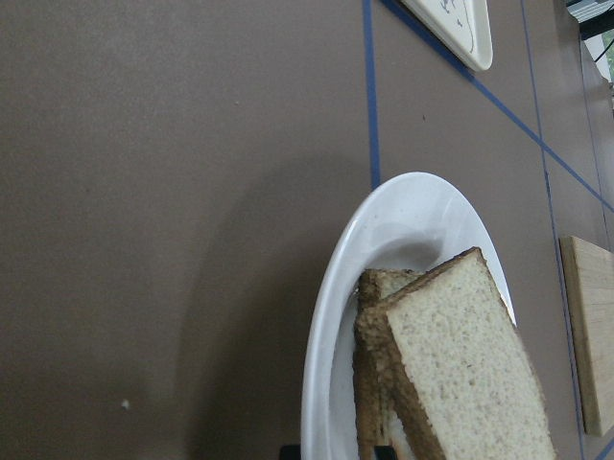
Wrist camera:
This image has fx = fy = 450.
Question: what is distance between the bread at x=461, y=375 and the plate at x=403, y=206
Use m.
Answer: 0.074 metres

Question: what is distance between pixel x=366, y=363 and pixel x=71, y=439
Use m.
Answer: 0.100 metres

Question: what is distance between pixel x=495, y=130 and pixel x=383, y=278
Use m.
Answer: 0.336 metres

Question: what is distance between pixel x=11, y=335 and pixel x=44, y=398
Use m.
Answer: 0.020 metres

Question: When you look at this picture and think about how far things are from the camera, which would you say is nearer, pixel x=44, y=398 or pixel x=366, y=363?
Answer: Pixel x=44, y=398

Question: For this image, determine the depth of the plate at x=403, y=206. Use m.
Answer: 0.198 metres

Question: How far does the bread at x=461, y=375 lie from the point of view of this shot? Use m.
Answer: 0.176 metres

Question: Pixel x=11, y=335 is how far from the camera? Use m.
Answer: 0.120 metres

